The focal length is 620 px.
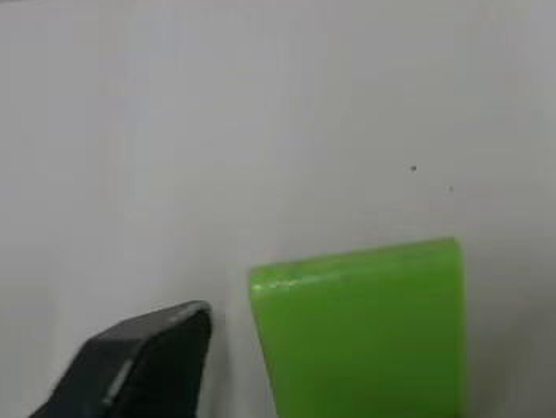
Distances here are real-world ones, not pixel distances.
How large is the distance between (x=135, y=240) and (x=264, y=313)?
4.5cm

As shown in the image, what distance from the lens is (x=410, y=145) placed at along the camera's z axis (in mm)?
120

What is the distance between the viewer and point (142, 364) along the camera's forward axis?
73 millimetres

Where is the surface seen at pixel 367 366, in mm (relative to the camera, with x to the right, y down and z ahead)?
(12, 21, 82)

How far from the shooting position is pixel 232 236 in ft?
0.376

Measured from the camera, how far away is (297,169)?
12.1 centimetres

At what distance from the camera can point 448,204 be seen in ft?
0.368

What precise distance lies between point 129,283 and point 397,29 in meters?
0.077

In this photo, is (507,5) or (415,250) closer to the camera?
(415,250)

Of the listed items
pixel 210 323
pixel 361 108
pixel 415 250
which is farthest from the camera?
pixel 361 108

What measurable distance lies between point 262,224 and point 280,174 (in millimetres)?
12

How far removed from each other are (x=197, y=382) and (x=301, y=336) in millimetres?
21

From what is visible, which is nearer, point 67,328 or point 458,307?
point 458,307

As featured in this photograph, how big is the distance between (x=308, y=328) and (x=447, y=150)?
5.5 cm

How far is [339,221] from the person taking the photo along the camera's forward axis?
113 millimetres

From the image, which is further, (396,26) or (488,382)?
(396,26)

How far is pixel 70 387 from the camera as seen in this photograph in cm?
6.8

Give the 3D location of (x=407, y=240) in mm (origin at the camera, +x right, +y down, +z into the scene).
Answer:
(23, 6, 109)

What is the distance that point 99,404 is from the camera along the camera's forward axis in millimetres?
65

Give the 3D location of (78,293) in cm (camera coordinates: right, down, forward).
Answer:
(-3.5, 1.5, 11.3)

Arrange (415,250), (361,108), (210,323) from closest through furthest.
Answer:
(415,250)
(210,323)
(361,108)

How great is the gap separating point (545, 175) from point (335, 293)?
2.26 inches

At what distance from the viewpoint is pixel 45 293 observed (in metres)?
0.114
